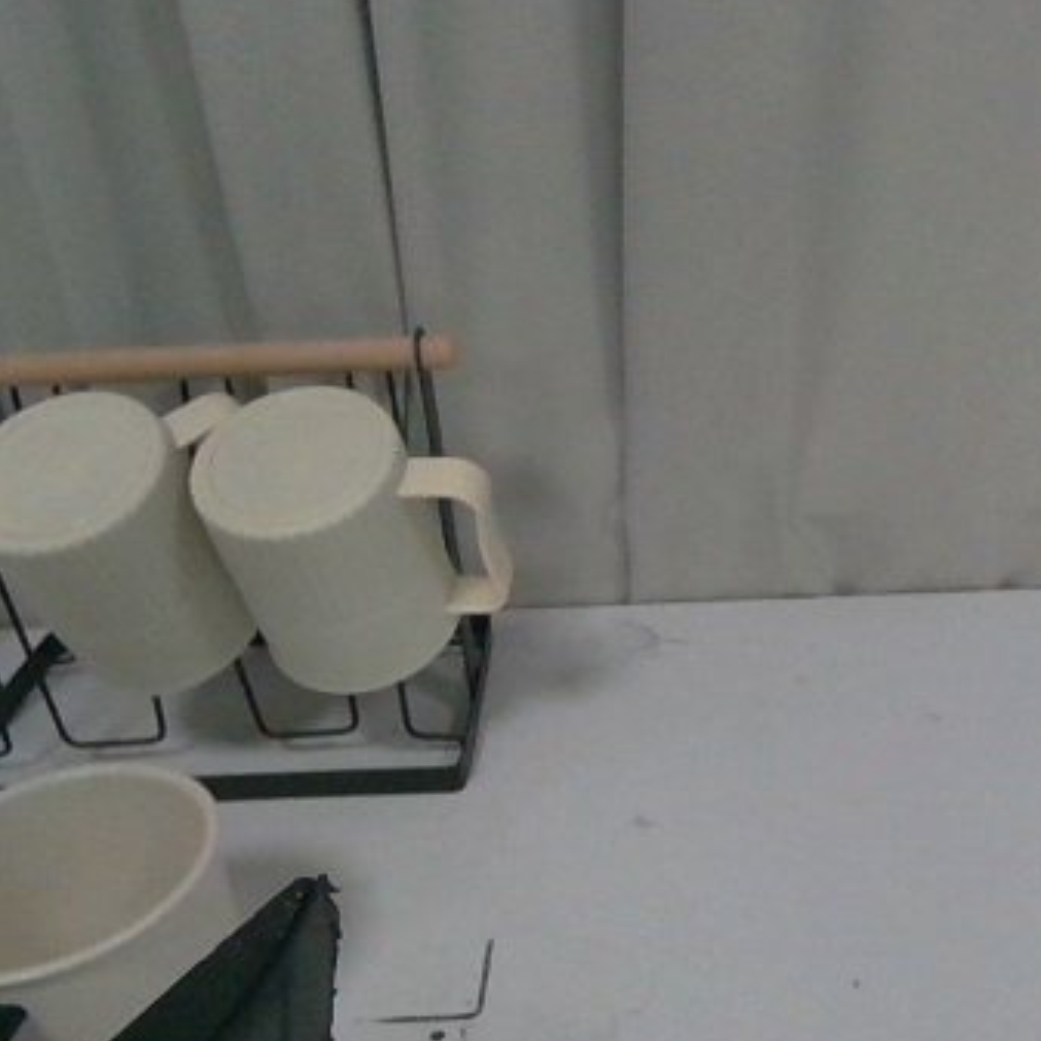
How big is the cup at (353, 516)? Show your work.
True span ~ 11.8 cm
Edge pixels: (288, 390), (428, 662)
Span in pixels = sqrt((428 - 288)**2 + (662 - 390)**2) = 306 px
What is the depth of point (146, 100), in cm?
48.9
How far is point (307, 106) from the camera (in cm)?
48.1
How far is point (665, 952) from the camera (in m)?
0.443
